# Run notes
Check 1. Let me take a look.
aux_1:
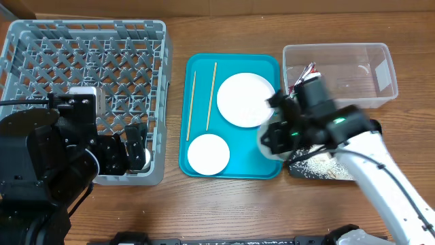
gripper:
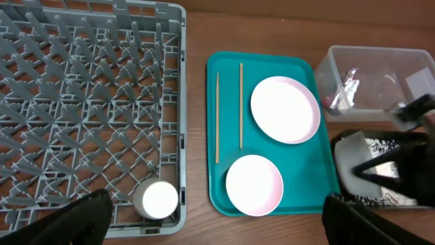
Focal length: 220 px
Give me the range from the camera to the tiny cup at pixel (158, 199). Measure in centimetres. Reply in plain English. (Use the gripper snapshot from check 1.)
Around 34.7 centimeters.
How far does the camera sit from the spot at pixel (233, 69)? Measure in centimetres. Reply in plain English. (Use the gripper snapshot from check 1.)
Roughly 59.2 centimeters.
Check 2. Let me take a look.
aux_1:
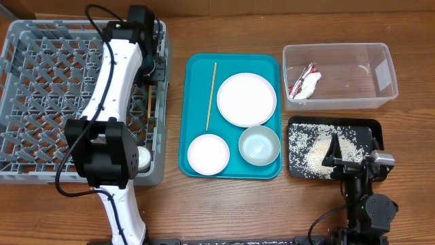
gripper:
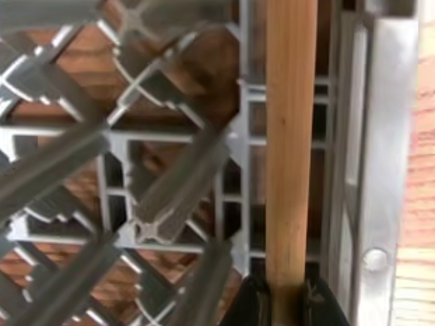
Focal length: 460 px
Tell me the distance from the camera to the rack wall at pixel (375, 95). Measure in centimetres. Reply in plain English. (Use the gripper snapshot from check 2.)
Somewhere near 8.8 centimeters.
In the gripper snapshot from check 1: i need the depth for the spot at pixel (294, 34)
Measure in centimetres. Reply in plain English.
Roughly 68.7 centimeters from the viewpoint.
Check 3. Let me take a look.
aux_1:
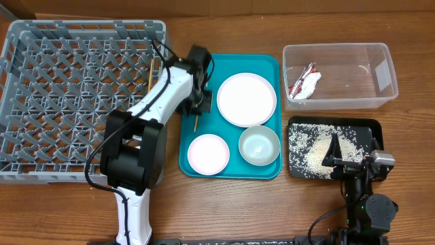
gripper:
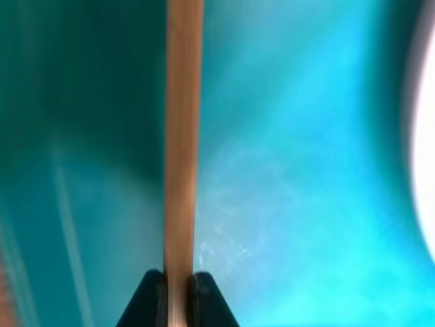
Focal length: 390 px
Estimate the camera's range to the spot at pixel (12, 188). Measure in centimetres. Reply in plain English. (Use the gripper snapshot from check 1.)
Roughly 38.7 centimeters.
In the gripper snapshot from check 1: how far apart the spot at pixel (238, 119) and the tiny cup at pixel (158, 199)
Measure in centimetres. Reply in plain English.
My estimate is 27.3 centimeters.
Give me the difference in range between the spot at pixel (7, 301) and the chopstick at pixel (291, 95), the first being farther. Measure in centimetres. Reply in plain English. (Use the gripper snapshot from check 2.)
Looks like 17.3 centimeters.
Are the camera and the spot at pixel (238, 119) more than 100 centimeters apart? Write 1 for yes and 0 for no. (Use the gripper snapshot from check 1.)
0
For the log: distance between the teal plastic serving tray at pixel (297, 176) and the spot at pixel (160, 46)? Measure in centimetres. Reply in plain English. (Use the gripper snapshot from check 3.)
Roughly 5.5 centimeters.
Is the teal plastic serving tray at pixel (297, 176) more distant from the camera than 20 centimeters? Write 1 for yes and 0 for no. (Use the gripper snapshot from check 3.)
0
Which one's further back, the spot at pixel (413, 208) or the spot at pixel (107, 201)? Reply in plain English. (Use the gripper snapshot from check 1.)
The spot at pixel (413, 208) is more distant.
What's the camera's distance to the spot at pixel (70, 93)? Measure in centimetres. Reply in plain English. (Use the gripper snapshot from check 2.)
I'd say 19.7 centimeters.
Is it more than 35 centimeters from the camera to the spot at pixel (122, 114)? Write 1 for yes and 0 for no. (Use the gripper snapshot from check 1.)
1
